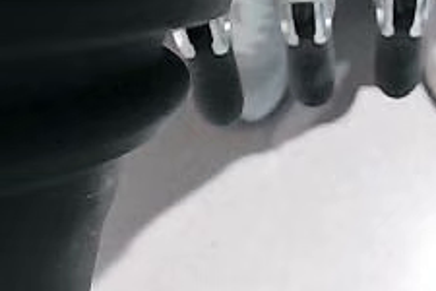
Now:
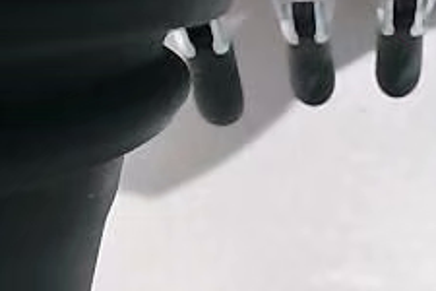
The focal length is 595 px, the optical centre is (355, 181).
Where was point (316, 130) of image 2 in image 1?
[162, 275]
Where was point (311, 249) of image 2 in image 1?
out of view
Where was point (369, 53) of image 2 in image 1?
[210, 185]
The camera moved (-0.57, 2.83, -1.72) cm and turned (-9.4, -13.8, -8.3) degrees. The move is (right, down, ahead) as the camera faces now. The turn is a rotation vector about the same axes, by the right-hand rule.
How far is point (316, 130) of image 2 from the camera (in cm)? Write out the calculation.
In image 1: (162, 275)
Lens distortion: small
Without the rotation = (162, 275) rotated by (9.4, 13.8, 8.3) degrees = (309, 157)
Shift in y = 157 − 130 = 27 px
Pixels from centre = 157 − 181 = -24 px
Depth = (focal length × move down − pixels from centre × move ahead) / shift = (595 × 2.83 − (-24) × (-1.72)) / 27 = (1683.85 − 41.28) / 27 = 1642.57 / 27 = 60.8 cm
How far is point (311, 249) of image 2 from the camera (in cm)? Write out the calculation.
In image 1: out of view, so can't triangulate
Estimated depth ≈ 59.1 cm
